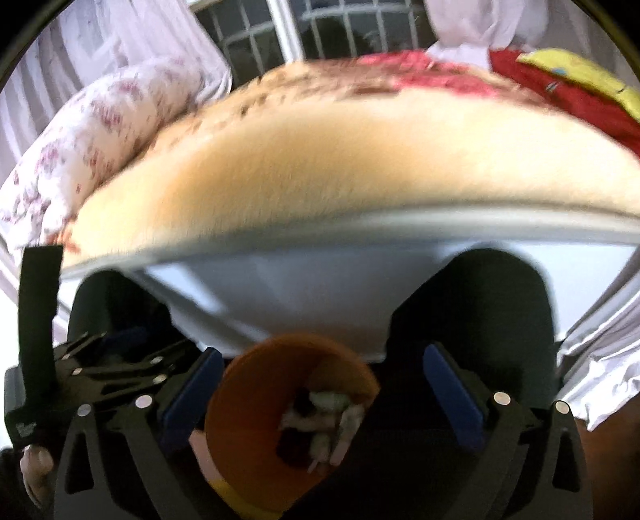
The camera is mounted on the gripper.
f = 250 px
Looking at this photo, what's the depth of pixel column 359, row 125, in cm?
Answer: 14.9 centimeters
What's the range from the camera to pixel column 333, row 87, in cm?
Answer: 36.4 centimeters
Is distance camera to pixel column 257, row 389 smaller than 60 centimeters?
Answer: yes
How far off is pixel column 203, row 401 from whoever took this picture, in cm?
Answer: 8.1 centimeters
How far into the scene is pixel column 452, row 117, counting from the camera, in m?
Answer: 0.141 meters
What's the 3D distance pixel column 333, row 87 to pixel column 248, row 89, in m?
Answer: 0.345 meters
